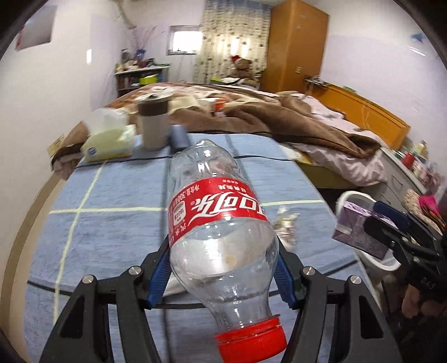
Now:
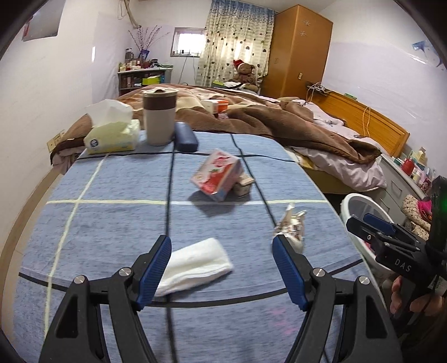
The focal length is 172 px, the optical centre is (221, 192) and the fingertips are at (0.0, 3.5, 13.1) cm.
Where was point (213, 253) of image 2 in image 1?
[207, 257]
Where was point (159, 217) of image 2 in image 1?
[156, 223]
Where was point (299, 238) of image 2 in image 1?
[290, 241]
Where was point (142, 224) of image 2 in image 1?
[139, 231]
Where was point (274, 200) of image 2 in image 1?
[269, 202]
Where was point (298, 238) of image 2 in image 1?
[289, 241]
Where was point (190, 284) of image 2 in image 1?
[183, 287]
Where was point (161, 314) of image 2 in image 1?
[157, 315]
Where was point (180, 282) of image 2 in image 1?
[174, 286]
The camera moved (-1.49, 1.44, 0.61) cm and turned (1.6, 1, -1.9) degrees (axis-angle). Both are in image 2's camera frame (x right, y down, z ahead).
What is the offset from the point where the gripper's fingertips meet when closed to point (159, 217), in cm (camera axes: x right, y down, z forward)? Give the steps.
Same point in image 1: (156, 223)
Lens distortion: small
Corrected for the turn = (156, 223) rotated by (-1.6, -1, 1.9) degrees = (151, 226)
Disparity in y = 226 - 217 = 9 px, too small to triangulate
Depth ≈ 23.2 cm
Right of the camera ≈ -8.7 cm
Down from the camera ≈ 3.5 cm
Offset = (right, down, depth) - fingertips = (-8.7, 3.5, 23.2) - (0.0, 3.5, 13.1) = (-8.7, 0.0, 10.1) cm
Between the fingers? no
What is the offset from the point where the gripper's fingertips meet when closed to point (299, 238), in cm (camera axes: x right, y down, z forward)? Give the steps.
Same point in image 1: (290, 241)
Lens distortion: too large to triangulate
Depth ≈ 20.7 cm
Right of the camera ≈ 10.4 cm
Down from the camera ≈ 6.1 cm
Offset = (right, down, depth) - fingertips = (10.4, 6.1, 20.7) - (0.0, 3.5, 13.1) = (10.4, 2.6, 7.6) cm
Between the fingers? no
